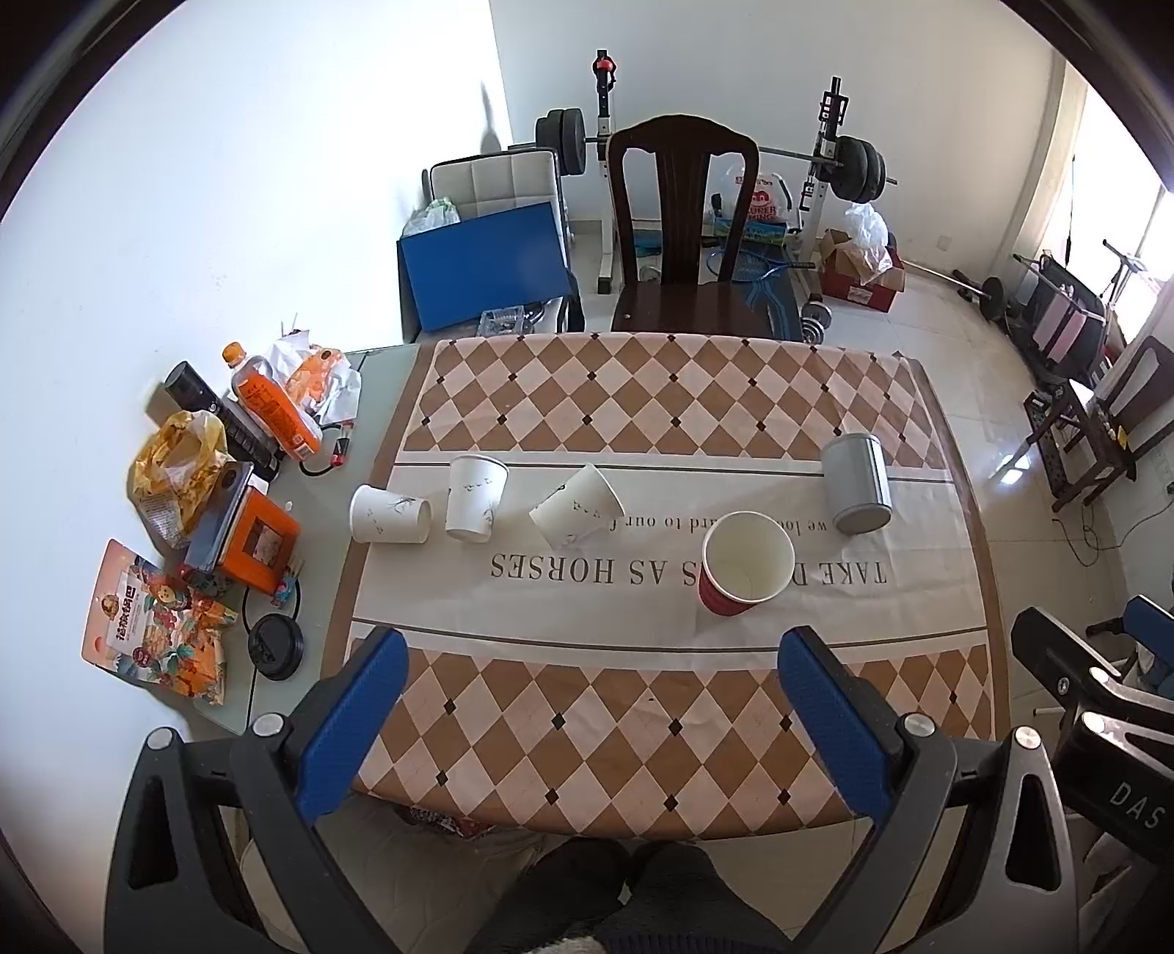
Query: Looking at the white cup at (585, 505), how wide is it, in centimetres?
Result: About 6.3 cm across.
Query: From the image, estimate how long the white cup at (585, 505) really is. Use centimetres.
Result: It's about 9.1 cm long.
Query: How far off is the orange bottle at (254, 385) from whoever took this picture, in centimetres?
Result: Looks like 48.2 cm.
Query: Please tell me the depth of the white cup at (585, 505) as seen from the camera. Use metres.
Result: Estimated at 0.491 m.
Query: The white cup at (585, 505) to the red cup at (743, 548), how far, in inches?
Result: Looks like 7.0 in.
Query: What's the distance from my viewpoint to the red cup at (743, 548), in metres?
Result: It's roughly 0.452 m from the lens.
